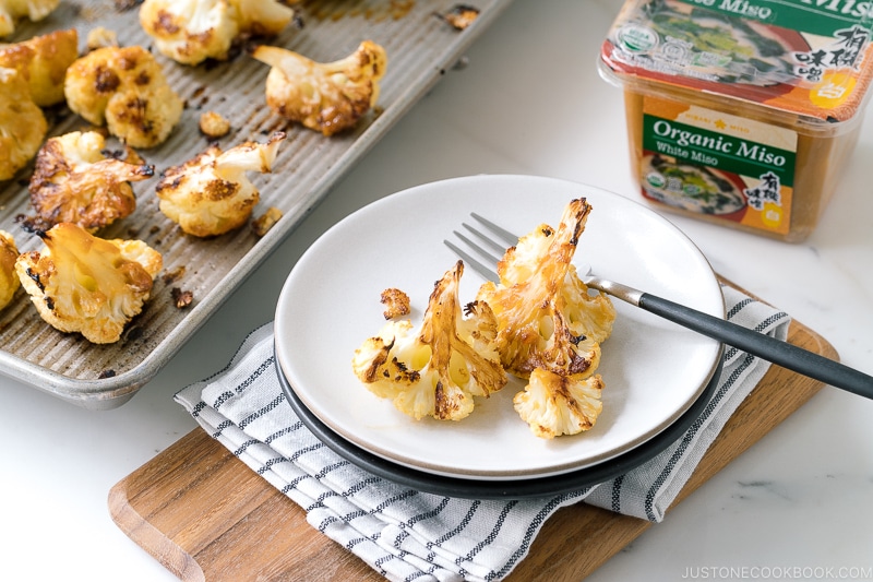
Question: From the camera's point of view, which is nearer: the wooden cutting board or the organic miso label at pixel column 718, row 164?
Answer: wooden cutting board

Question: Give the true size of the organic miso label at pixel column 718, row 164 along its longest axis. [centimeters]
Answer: 7.2

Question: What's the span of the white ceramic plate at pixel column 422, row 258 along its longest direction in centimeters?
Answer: 17.8

